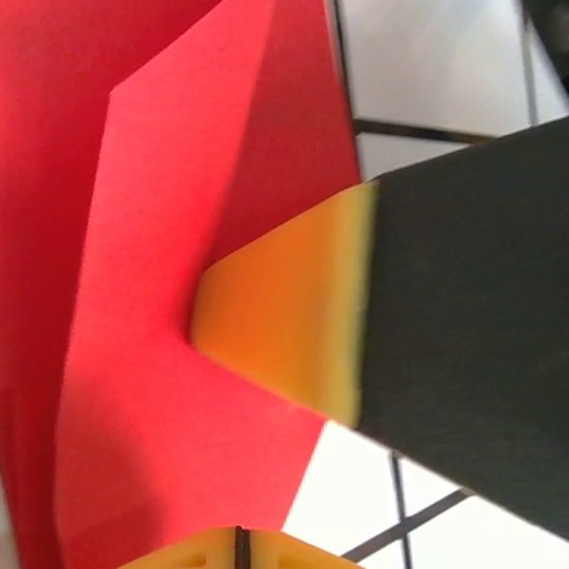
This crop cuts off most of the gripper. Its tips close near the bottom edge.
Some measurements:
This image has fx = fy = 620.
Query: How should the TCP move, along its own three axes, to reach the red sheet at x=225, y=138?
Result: 0.4 centimeters to the left; 5.3 centimeters up; 5.9 centimeters forward
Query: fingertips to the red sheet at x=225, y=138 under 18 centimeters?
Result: yes
